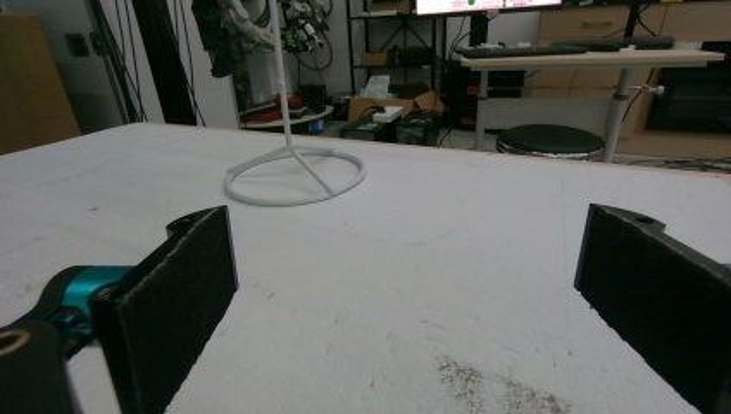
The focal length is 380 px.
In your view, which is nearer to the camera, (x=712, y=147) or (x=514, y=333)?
(x=514, y=333)

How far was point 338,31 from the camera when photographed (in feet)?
9.841

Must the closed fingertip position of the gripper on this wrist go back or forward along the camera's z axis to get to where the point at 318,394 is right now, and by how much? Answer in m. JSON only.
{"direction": "forward", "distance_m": 0.039}

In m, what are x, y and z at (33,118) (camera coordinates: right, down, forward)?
(-1.187, -0.316, 1.333)

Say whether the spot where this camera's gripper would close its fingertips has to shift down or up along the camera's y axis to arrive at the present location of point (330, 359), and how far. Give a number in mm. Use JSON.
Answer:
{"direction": "down", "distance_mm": 62}

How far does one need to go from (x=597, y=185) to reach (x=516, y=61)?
108.5 cm

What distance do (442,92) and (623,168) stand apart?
8.182ft

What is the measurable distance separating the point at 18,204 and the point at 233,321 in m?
0.301

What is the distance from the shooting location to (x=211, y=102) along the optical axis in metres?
1.908

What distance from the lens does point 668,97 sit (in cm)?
202.4

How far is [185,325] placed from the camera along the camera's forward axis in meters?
0.071

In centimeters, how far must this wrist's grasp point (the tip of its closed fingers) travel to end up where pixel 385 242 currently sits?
14.2

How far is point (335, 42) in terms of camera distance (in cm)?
303.8

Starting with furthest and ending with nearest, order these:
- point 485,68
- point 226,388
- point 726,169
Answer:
point 726,169, point 485,68, point 226,388

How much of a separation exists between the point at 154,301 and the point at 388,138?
1.684 meters

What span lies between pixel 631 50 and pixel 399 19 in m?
2.072

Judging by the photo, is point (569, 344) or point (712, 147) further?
point (712, 147)

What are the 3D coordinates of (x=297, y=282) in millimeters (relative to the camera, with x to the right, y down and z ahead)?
(-39, 44, 219)

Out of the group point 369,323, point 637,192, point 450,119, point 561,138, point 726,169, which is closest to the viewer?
point 369,323

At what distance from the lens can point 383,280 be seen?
21.7 cm

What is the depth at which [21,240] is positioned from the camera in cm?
28.0

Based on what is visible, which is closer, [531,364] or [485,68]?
[531,364]

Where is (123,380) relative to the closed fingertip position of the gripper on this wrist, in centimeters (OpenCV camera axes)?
(-4.6, 2.1, -5.4)

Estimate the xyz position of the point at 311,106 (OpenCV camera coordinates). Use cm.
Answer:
(-38.5, -71.9, 268.5)

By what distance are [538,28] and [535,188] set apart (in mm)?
2221

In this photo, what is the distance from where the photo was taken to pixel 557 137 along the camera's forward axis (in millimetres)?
1196

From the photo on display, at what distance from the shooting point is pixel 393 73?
10.033ft
